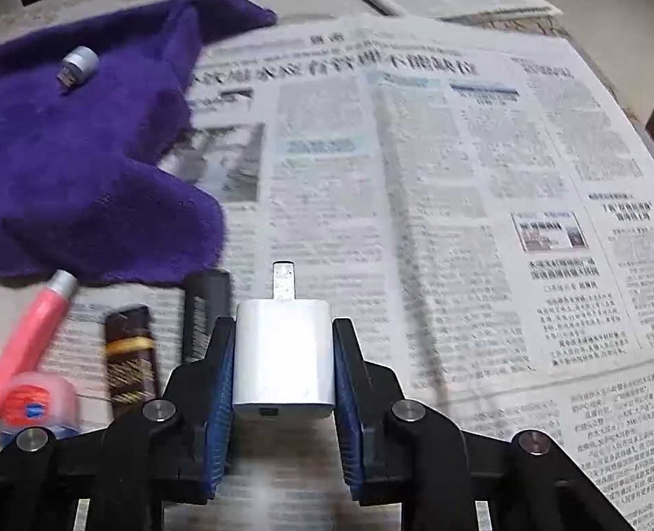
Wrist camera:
Point x=83, y=78 lies at roughly 25 centimetres from the camera.
Between point x=298, y=400 and point x=483, y=42, the distance is 29 centimetres.
In this image, the depth of point x=514, y=124 is roughly 22 centimetres.
